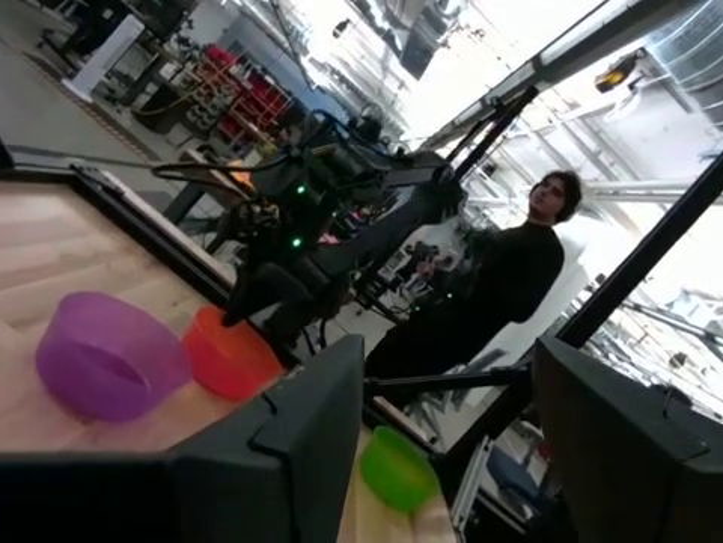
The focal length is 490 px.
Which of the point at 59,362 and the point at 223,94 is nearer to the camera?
the point at 59,362

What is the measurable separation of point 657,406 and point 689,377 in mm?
5947

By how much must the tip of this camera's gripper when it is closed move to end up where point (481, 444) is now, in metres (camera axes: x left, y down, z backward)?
(-0.179, 0.268, -0.685)

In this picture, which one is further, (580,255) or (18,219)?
(580,255)

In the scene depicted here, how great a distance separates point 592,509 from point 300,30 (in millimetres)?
6116

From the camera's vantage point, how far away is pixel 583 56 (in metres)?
2.445

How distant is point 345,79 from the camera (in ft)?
18.211

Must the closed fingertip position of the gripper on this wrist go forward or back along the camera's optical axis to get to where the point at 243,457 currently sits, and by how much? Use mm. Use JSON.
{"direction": "back", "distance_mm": 50}

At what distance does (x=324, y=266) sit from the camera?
0.608 m

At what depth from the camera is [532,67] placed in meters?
2.949

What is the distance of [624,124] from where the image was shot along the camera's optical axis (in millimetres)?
3943

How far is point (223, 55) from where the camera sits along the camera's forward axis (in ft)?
17.858

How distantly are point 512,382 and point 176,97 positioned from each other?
556.3 centimetres

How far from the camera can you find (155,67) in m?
5.433

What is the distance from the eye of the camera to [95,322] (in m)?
0.458

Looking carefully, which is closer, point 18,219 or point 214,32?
point 18,219

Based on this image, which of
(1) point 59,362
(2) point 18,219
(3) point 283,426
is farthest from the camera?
(2) point 18,219

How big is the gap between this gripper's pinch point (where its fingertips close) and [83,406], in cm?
37.5

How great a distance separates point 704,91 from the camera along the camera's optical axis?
2453 mm

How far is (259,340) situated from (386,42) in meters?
5.512

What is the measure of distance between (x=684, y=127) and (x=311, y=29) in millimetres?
3984

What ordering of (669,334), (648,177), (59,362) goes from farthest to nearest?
(669,334) → (648,177) → (59,362)

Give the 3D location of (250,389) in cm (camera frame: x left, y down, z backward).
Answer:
(12.3, 13.4, -56.7)

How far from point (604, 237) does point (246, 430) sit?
528.3cm

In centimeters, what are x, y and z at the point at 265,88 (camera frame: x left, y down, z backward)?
(102.3, -199.2, -544.7)

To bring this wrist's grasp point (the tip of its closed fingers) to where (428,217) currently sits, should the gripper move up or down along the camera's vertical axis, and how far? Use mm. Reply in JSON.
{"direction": "up", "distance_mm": 90}

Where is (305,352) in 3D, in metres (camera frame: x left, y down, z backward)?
(0.087, 0.127, -0.784)
